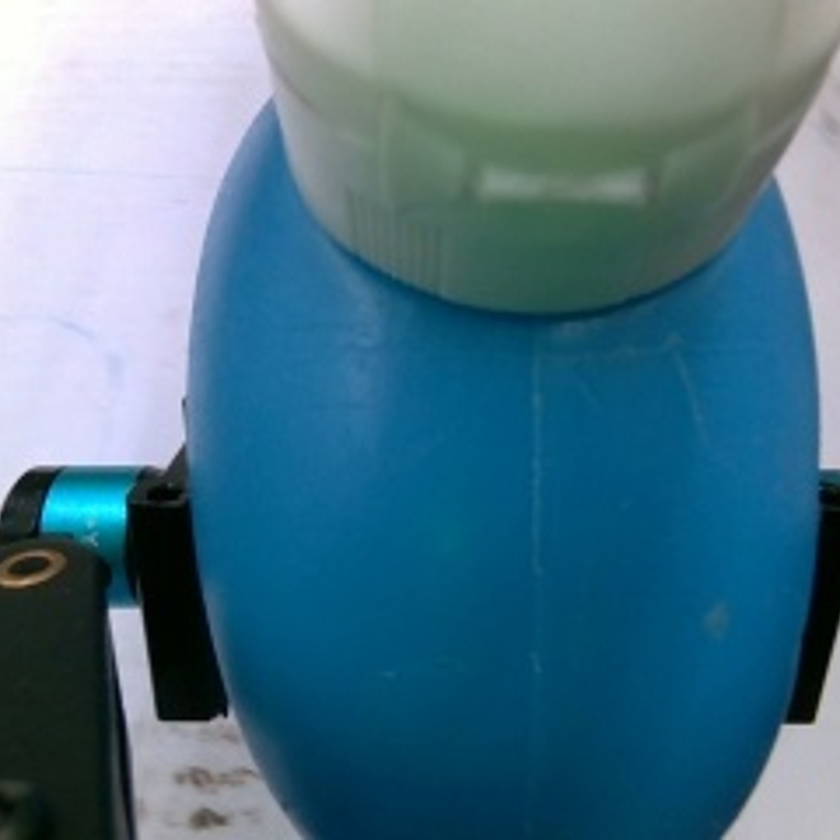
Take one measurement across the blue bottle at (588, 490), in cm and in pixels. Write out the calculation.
Real size ≈ 6.0 cm
Endpoints: (194, 468), (812, 504)
Size in pixels = √((812 - 194)² + (504 - 468)²) = 619 px
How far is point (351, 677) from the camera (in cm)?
6.9
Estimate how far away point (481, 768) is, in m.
0.07
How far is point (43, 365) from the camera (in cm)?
28.6
